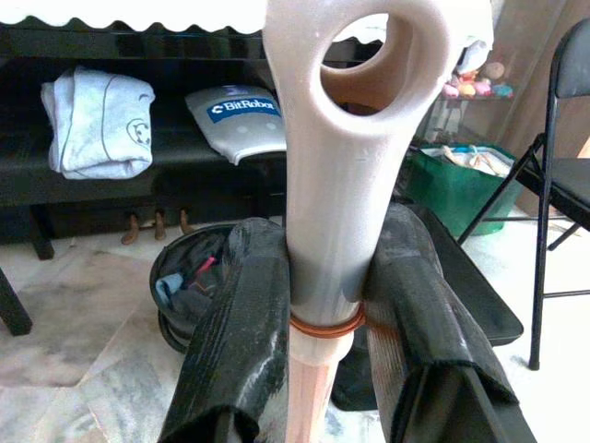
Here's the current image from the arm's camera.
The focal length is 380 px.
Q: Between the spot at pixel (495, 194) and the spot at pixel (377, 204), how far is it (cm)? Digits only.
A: 106.3
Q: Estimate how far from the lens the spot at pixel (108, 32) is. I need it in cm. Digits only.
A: 58.0
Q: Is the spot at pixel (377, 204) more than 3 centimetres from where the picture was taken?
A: yep
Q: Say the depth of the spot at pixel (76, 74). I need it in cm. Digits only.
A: 64.1
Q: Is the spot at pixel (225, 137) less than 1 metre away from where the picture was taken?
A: yep
